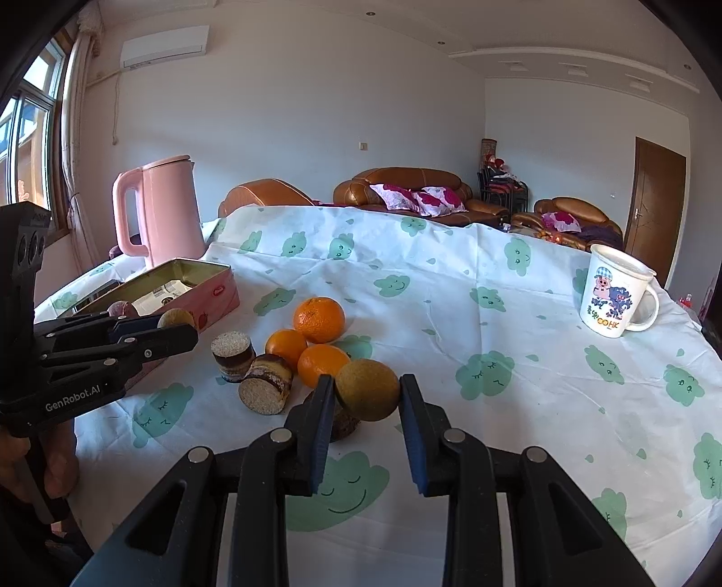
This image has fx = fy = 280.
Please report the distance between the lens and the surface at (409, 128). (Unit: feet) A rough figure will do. 9 ft.
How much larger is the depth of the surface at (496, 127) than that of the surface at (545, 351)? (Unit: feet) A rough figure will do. 11 ft.
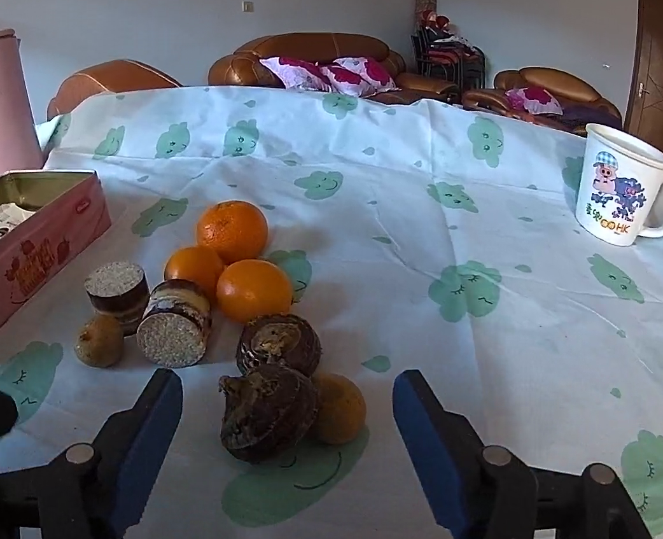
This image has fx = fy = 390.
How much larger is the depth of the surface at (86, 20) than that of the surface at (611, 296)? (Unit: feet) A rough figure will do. 5 ft.
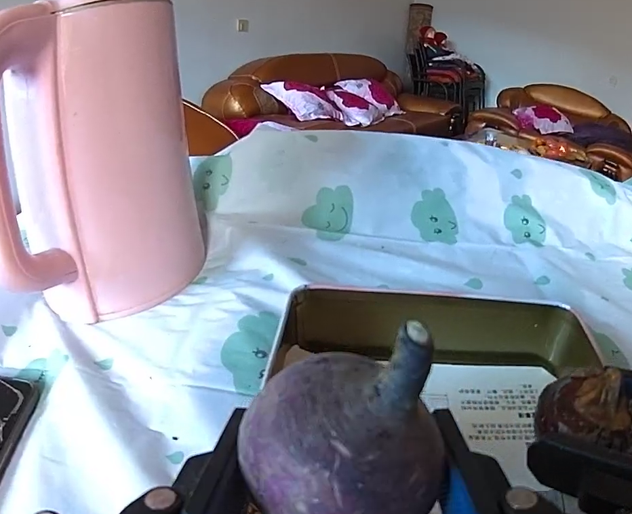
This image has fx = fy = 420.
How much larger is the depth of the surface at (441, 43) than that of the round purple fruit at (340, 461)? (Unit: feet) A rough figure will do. 12 ft.
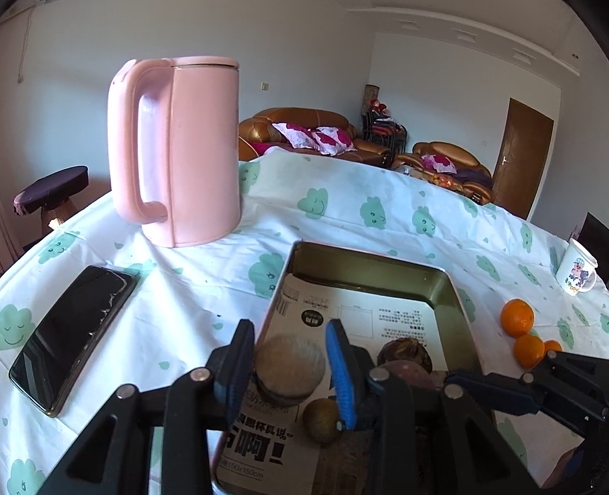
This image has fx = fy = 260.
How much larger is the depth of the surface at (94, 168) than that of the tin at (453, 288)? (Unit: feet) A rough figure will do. 4 ft.
